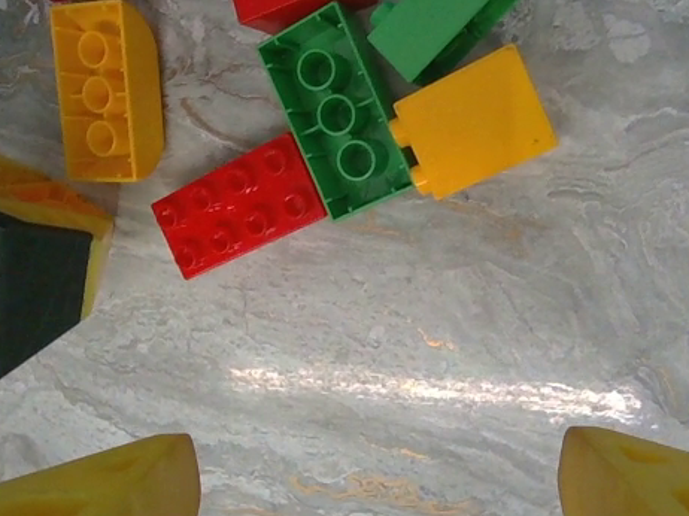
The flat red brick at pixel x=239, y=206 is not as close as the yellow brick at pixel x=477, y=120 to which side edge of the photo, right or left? Right.
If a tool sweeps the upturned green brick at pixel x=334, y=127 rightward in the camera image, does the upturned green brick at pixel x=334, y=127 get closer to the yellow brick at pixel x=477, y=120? Yes.
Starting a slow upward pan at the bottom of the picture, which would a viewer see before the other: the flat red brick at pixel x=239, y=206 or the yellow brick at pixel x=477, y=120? The flat red brick.
